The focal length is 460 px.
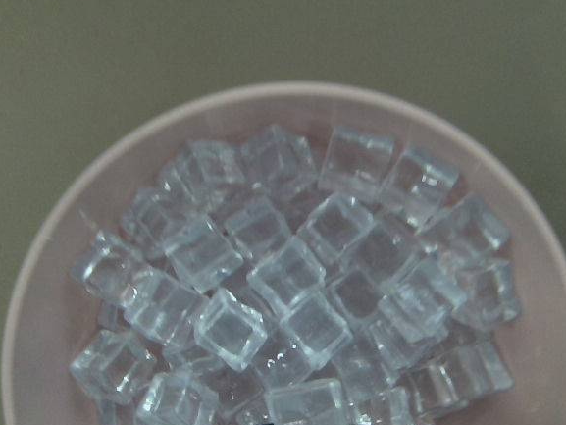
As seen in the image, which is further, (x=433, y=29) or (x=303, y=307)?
(x=433, y=29)

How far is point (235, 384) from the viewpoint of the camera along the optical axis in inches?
7.68

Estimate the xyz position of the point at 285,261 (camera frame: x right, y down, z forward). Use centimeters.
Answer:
(0.1, 2.1, 19.4)

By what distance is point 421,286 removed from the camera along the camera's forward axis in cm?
19.5

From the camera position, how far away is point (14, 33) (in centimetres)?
24.3

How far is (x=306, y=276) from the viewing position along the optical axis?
7.66 inches

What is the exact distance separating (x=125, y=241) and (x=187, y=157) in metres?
0.044

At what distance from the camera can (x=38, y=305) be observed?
0.163 metres

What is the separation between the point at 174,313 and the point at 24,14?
7.21 inches

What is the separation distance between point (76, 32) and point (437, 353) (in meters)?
0.242

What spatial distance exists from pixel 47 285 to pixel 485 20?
246 mm

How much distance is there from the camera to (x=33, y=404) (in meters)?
0.165

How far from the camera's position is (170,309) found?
0.630 feet

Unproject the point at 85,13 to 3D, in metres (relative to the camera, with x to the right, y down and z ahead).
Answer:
(-0.106, -0.107, 0.243)

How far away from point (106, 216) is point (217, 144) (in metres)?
0.051

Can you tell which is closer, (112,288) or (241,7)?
(112,288)

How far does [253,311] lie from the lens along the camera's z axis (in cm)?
19.3

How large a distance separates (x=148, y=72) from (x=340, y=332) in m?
0.167

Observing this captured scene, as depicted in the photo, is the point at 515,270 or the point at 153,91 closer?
the point at 515,270

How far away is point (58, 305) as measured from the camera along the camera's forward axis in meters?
0.172

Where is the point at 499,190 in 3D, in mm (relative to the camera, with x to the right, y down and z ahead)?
(83, -8, 175)
